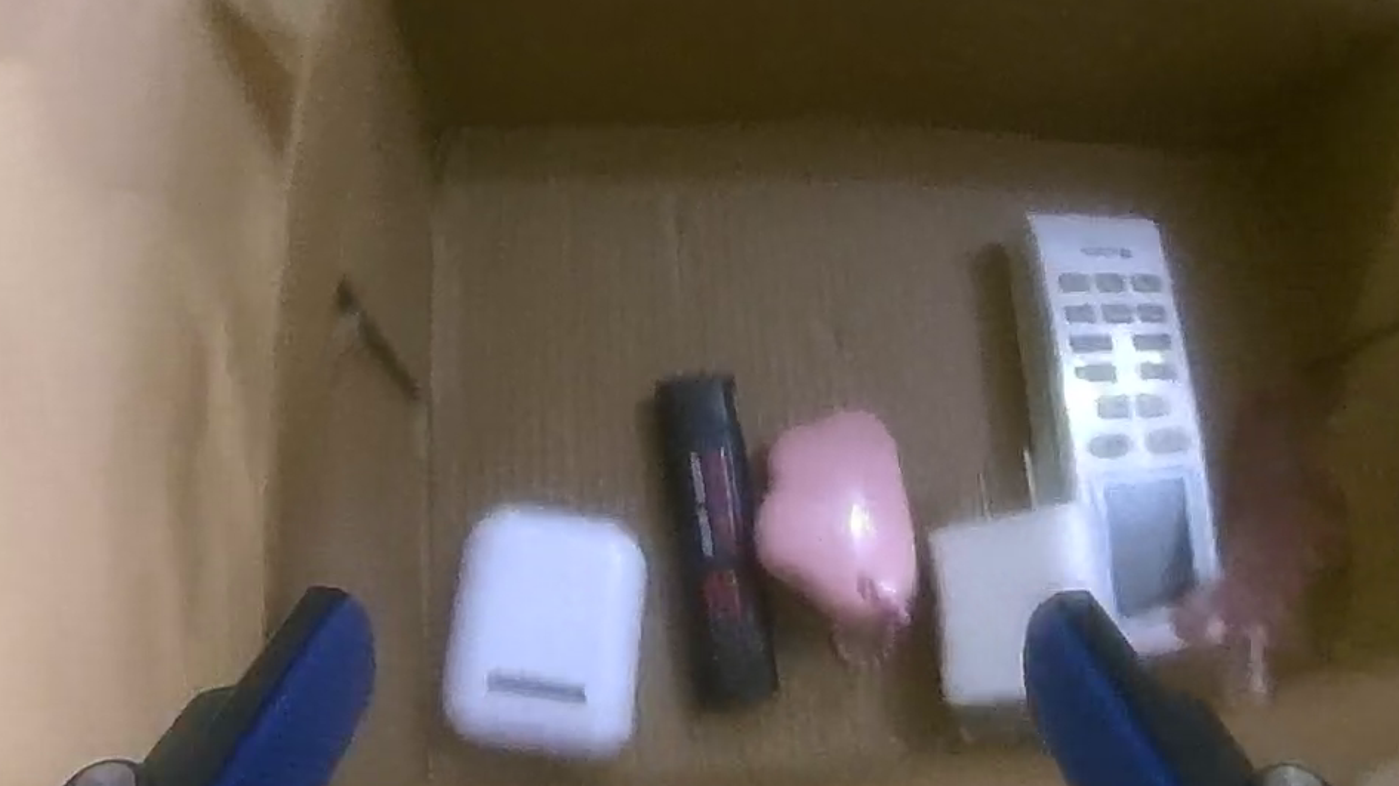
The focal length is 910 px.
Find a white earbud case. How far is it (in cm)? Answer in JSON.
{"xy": [544, 652], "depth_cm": 19.1}
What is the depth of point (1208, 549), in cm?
21.5
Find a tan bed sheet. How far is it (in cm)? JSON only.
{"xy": [59, 375], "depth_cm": 21.7}
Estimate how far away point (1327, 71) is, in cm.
22.6
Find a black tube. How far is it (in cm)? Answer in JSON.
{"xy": [714, 533], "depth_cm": 21.2}
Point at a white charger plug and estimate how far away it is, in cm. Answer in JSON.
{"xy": [1007, 612], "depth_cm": 19.4}
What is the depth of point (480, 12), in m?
0.202
